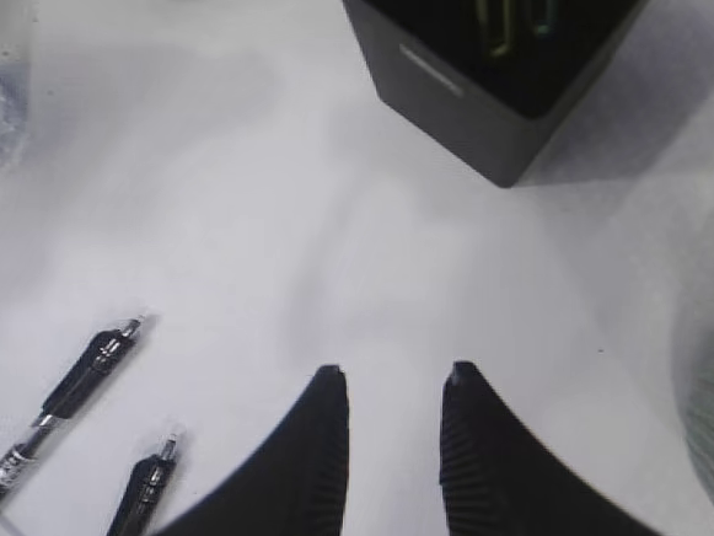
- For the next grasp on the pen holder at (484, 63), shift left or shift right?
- right
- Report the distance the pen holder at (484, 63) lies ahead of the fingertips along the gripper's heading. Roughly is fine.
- 15 cm
